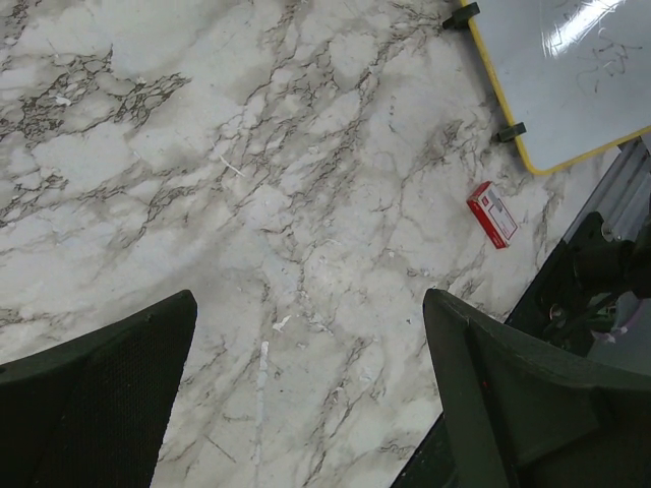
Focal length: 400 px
Prompt: Measure the spot at 560,447 to the spot at 532,206, straight line. [mm]
Response: 501 mm

Prompt: The spot at 560,447 or the spot at 5,278: which one is nearer the camera?
Response: the spot at 560,447

Prompt: Can you tell how far the spot at 538,403 is from the camera? [mm]
Response: 71 mm

